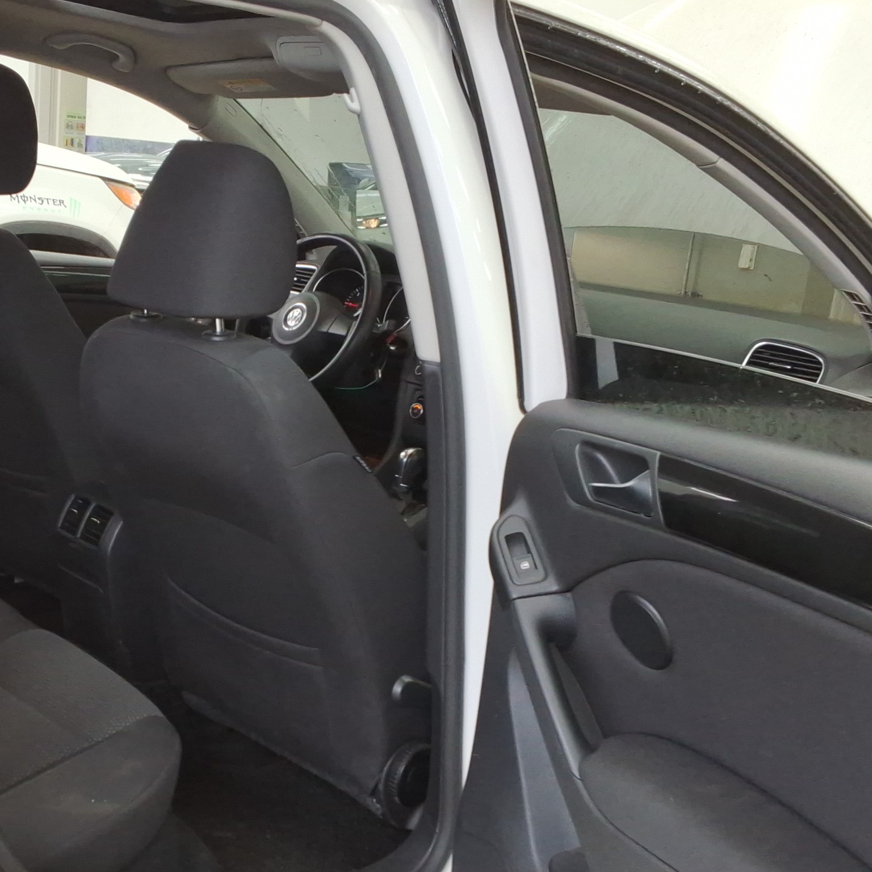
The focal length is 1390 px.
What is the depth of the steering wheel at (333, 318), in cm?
270.5
